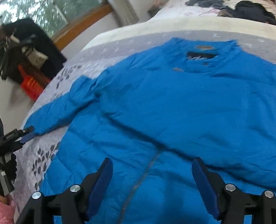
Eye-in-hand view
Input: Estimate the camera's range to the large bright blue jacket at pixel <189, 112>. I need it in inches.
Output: 7.8 in or so.
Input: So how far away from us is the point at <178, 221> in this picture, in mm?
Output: Its depth is about 117 mm.
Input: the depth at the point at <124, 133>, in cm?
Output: Roughly 22.9 cm from the viewpoint.
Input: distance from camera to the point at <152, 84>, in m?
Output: 0.261 m.
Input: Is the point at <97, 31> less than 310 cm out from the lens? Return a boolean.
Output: True
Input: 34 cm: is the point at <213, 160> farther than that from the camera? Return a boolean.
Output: False
